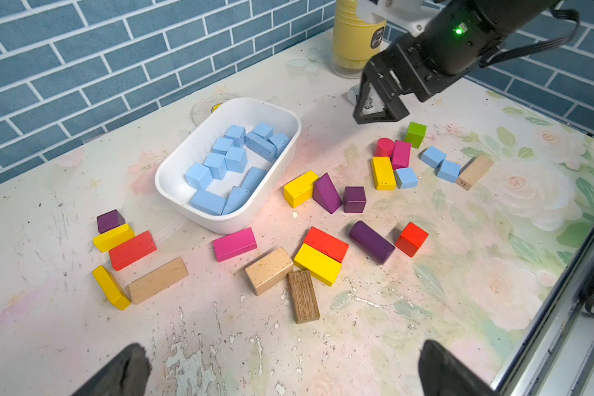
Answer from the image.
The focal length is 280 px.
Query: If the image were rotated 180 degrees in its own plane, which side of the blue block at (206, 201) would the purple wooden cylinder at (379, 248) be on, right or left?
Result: left
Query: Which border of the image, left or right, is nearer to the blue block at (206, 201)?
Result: left
